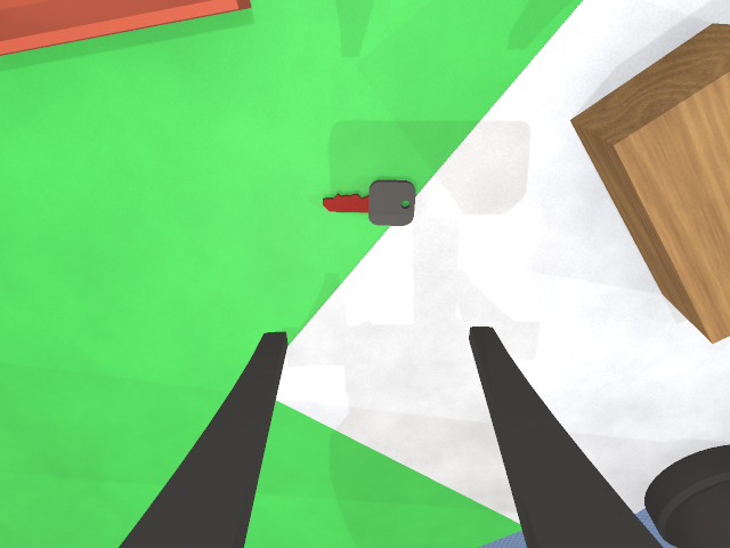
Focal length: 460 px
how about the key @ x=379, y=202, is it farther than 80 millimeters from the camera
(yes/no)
Yes
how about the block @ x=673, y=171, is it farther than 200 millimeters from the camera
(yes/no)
No
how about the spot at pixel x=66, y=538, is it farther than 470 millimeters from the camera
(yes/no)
No
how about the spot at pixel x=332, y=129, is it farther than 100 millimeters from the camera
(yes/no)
Yes
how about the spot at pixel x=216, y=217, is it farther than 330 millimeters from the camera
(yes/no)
No
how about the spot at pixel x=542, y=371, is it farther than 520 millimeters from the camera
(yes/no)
No
